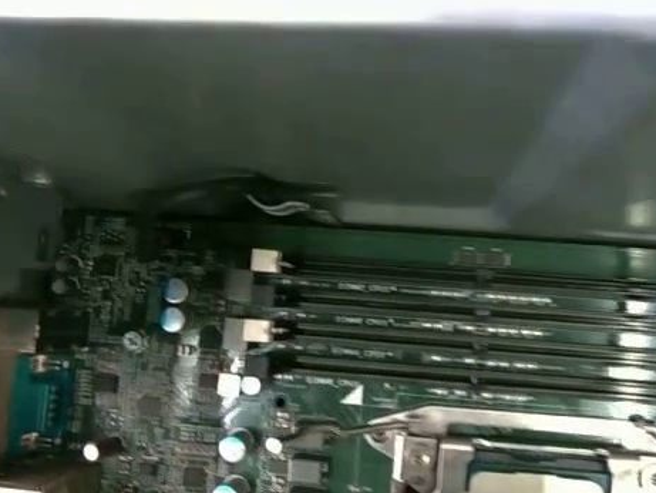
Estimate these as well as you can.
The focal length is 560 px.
**I want to know how far the spot at [255, 470] is from the camera. I need it in cm. Reply in plain English.**
It's about 17.6 cm away.

**What's the range from the camera to the spot at [61, 106]? I need it in cm. Reply in plain English.**
I'd estimate 10.2 cm.

**what is distance between the spot at [16, 90] and the spot at [61, 106]
I need it in cm. Reply in plain English.**
Roughly 0.7 cm in a straight line.

